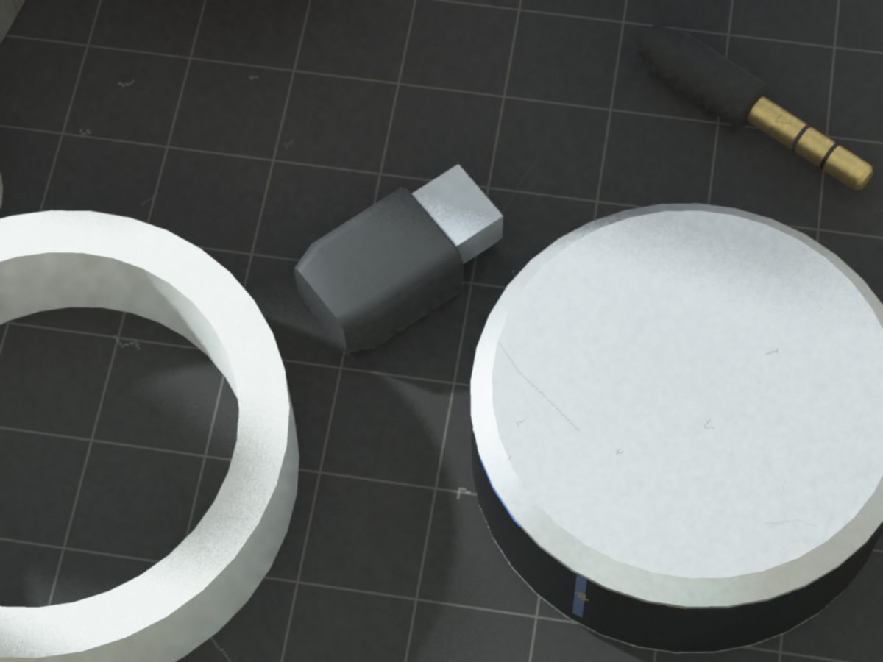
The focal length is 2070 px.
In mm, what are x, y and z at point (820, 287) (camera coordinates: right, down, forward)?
(73, -8, 400)

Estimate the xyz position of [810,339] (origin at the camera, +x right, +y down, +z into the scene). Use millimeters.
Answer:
(70, 2, 394)

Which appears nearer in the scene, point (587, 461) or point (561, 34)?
point (587, 461)

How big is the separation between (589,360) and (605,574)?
0.042 meters

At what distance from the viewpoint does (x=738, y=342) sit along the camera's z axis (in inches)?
15.53

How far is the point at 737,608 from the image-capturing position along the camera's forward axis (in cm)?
37.7

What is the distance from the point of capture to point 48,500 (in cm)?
42.0

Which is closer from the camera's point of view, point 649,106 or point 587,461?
point 587,461

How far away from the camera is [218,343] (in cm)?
41.6

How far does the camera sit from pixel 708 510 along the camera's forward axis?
379 millimetres

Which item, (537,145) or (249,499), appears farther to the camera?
(537,145)

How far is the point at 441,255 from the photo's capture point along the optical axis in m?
0.425

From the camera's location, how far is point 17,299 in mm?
433

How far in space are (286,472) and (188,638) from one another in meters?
0.037

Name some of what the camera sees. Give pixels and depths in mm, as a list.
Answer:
- can [683, 426]: 387 mm

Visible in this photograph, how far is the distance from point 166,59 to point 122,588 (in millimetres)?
138

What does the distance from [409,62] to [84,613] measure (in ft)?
0.500

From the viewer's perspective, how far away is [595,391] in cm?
39.0
